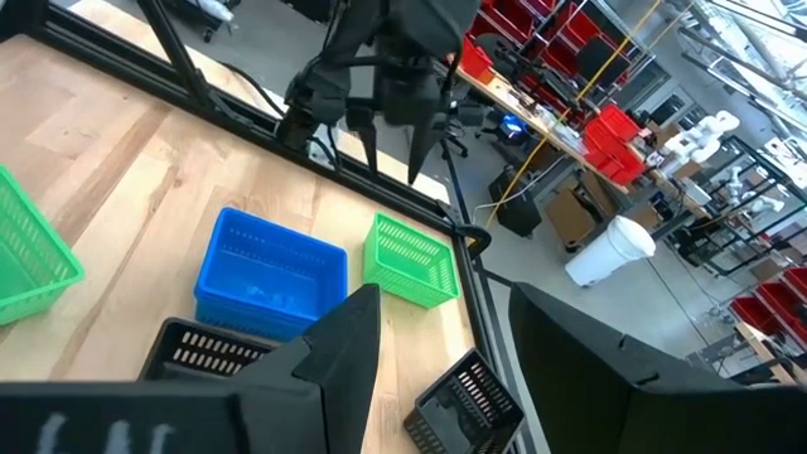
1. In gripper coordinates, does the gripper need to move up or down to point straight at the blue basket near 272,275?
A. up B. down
B.
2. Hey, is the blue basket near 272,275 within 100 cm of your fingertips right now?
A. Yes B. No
A.
